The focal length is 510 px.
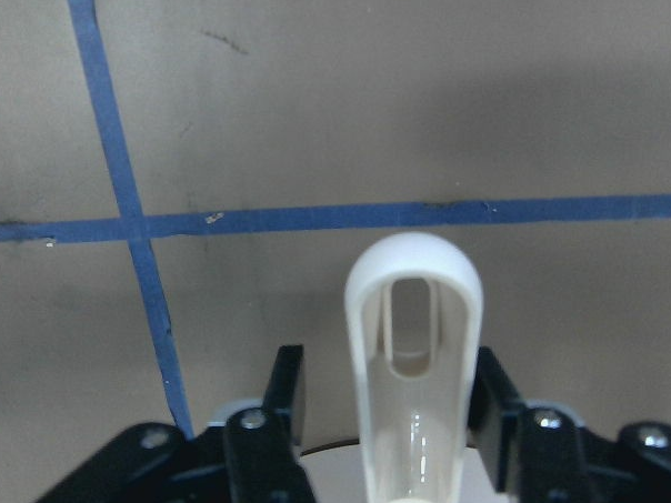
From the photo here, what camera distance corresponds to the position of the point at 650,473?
95mm

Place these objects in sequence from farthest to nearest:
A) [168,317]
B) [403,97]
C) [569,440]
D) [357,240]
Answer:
[168,317], [357,240], [403,97], [569,440]

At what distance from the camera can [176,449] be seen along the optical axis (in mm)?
99

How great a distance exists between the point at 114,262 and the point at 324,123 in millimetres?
110

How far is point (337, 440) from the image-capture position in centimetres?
24.5

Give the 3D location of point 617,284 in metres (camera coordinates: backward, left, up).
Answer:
(-0.206, -0.114, -0.013)

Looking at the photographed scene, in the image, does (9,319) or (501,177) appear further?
(9,319)

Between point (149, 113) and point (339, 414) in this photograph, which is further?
point (339, 414)

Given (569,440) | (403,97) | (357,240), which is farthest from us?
(357,240)

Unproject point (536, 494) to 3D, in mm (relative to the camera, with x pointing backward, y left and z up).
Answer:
(-81, -32, -39)

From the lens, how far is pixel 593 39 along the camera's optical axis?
178 mm

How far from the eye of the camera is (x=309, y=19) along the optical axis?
0.185 meters

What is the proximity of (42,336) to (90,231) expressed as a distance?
0.062m

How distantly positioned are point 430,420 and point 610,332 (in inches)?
4.01

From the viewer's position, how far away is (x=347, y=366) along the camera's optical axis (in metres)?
0.230

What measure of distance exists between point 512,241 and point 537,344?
0.159ft

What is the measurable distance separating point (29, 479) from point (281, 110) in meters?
0.237

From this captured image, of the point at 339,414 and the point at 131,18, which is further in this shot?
the point at 339,414

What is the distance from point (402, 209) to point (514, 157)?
0.046 metres

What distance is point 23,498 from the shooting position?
0.279 m

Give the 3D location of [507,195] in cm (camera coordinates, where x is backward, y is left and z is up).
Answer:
(-19.8, -6.7, 2.2)

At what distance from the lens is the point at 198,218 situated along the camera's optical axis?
214mm

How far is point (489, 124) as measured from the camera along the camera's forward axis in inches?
7.49
